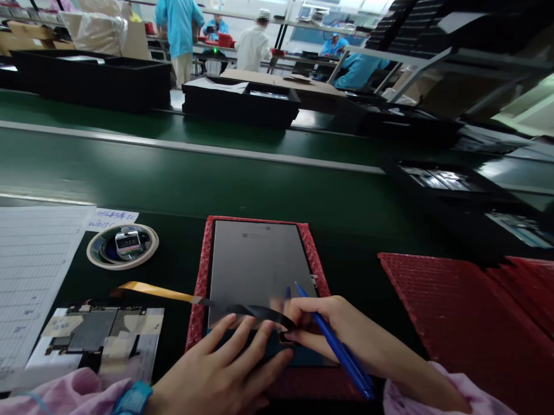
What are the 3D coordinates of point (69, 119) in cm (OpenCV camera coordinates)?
(-84.1, -49.2, 56.1)

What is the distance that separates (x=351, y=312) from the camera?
21.7 cm

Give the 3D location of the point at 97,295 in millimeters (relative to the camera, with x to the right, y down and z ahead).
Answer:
(-228, 153, 180)

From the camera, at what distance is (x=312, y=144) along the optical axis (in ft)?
4.85

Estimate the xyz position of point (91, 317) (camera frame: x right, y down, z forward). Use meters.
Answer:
(-0.220, 0.179, 0.164)

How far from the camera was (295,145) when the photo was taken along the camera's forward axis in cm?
151.5

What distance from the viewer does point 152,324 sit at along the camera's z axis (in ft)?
0.61

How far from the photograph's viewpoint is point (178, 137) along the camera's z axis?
0.80m

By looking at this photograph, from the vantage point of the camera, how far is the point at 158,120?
0.77 metres

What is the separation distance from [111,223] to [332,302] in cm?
36.3

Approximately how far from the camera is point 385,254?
40.7 centimetres

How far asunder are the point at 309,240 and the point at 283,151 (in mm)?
1377

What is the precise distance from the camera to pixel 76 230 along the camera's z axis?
22.7 cm

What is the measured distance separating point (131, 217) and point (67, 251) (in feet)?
0.37

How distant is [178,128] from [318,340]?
1054 millimetres

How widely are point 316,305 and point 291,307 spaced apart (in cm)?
3.0

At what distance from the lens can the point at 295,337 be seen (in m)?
0.22
